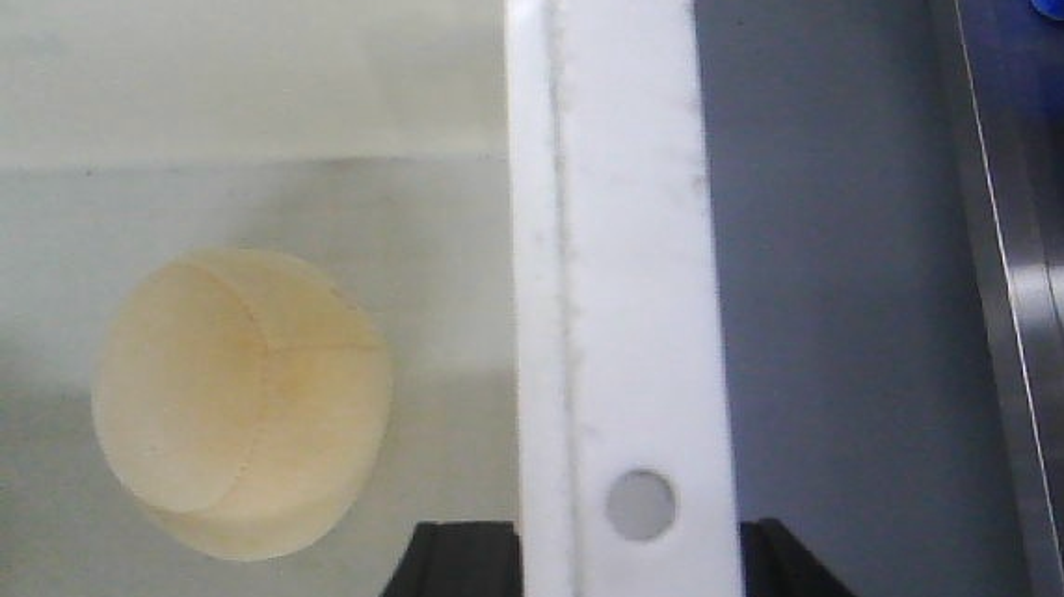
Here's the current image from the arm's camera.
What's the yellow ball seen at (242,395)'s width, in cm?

8.6 centimetres.

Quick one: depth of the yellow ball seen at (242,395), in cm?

24.9 centimetres.

